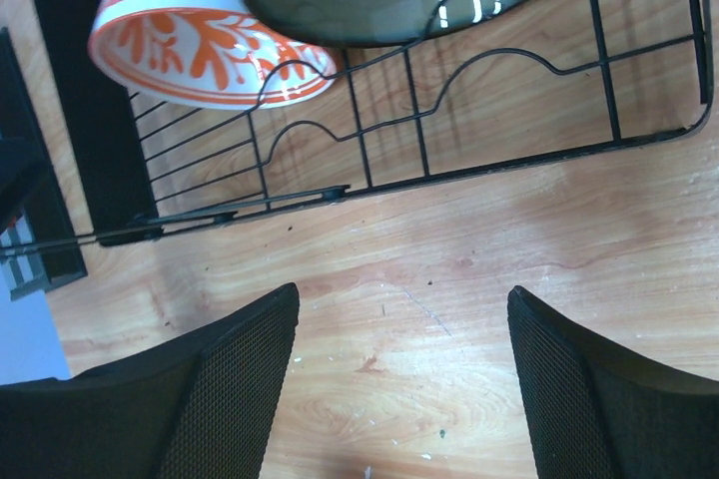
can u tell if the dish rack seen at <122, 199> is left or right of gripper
Left.
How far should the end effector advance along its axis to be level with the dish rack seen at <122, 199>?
Approx. 16.1 cm.
